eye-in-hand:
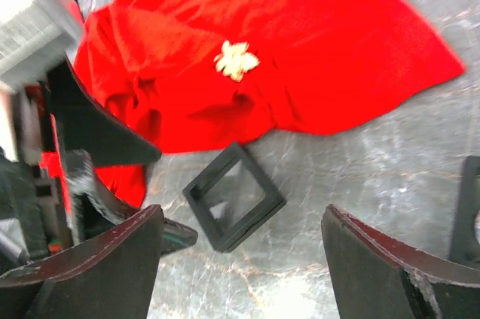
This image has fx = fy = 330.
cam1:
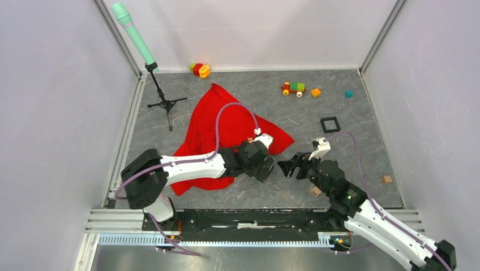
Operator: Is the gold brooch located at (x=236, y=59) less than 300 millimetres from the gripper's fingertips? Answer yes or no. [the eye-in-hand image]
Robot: Yes.
